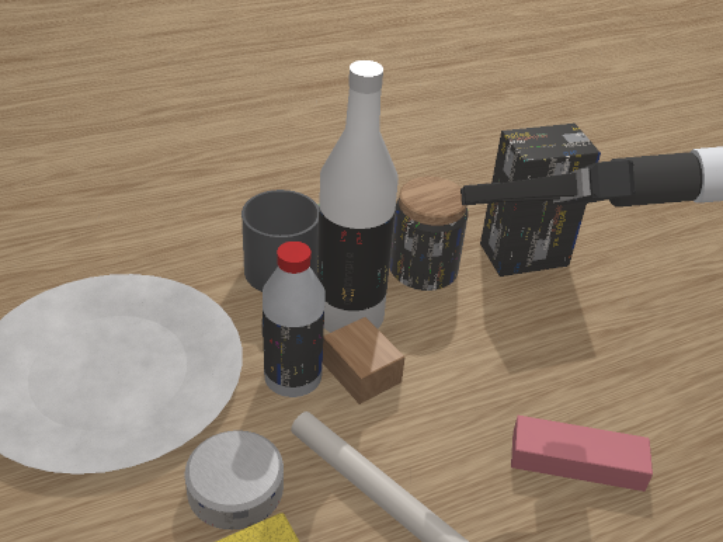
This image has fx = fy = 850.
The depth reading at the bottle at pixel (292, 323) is seventy-nine centimetres.
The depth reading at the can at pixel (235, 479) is seventy-four centimetres.
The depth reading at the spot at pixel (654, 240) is one hundred eight centimetres.
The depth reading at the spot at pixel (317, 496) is seventy-seven centimetres.
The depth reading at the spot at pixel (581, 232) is one hundred nine centimetres.
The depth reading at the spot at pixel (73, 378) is eighty-six centimetres.
